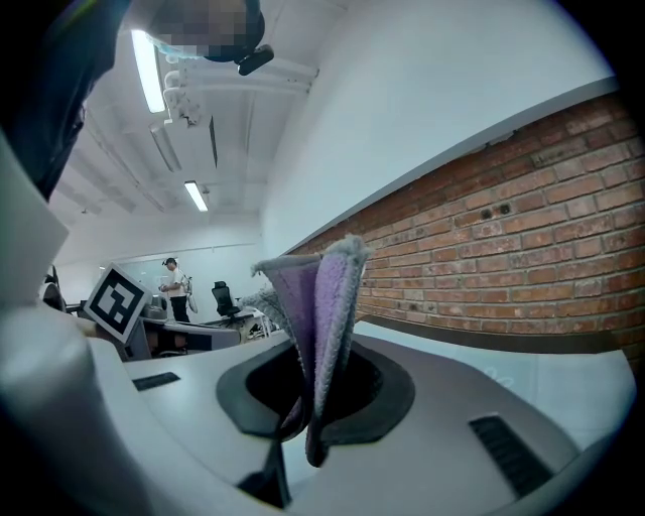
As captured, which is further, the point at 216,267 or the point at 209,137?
the point at 216,267

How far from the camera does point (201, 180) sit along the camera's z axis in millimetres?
2240

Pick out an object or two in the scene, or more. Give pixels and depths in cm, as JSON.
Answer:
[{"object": "cloth", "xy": [313, 317], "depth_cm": 8.1}]

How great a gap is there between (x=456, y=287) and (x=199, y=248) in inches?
177.48

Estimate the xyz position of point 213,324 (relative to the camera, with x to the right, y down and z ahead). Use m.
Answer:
(-2.632, 1.639, 3.002)

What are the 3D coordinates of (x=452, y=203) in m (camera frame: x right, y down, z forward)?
(0.509, -0.208, 0.475)

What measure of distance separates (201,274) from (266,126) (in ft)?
11.38

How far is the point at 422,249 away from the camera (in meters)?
0.61

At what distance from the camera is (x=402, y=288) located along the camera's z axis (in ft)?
2.38

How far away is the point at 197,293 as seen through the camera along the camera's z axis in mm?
2997

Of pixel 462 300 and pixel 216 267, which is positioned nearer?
pixel 462 300

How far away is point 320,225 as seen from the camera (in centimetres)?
112.2

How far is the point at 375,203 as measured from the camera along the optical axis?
2.707ft

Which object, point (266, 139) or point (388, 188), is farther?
point (266, 139)

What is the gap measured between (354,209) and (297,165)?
0.94m

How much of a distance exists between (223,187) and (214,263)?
6.031ft

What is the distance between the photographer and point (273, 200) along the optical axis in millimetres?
2351

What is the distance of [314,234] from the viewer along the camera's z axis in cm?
134.0
